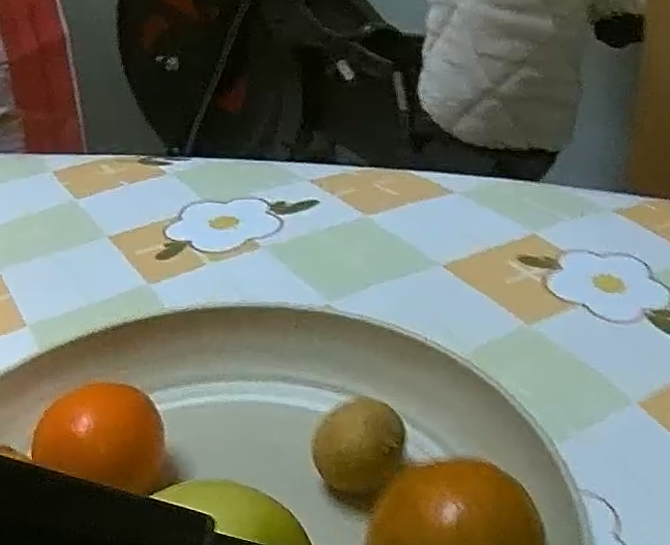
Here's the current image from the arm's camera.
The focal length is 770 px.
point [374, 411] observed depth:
8.4 inches
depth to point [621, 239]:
13.9 inches
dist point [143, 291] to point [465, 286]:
5.4 inches
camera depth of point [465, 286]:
12.6 inches
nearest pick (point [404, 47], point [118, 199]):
point [118, 199]
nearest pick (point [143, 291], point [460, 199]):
point [143, 291]
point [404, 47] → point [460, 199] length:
22.8 inches
